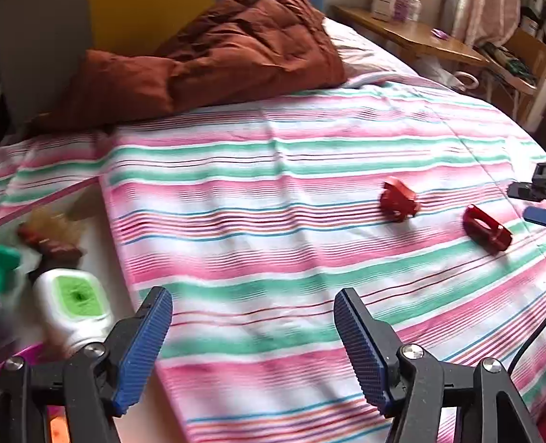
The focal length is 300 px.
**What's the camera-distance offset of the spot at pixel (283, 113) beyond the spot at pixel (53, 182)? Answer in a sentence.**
Along the viewing axis, the spot at pixel (283, 113) lies beyond the spot at pixel (53, 182) by 11.6 centimeters.

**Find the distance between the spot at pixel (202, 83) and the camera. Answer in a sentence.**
In camera coordinates, the spot at pixel (202, 83) has a depth of 35.6 centimeters.

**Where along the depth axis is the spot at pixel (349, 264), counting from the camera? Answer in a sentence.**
The camera sees the spot at pixel (349, 264) at a depth of 25.1 centimeters.

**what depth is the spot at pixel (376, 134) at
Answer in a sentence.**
The spot at pixel (376, 134) sits 38.8 centimeters from the camera.

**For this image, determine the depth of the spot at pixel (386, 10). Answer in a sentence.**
The spot at pixel (386, 10) sits 86.4 centimeters from the camera.

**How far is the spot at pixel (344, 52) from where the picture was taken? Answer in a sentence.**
The distance between the lens and the spot at pixel (344, 52) is 54.8 centimeters.

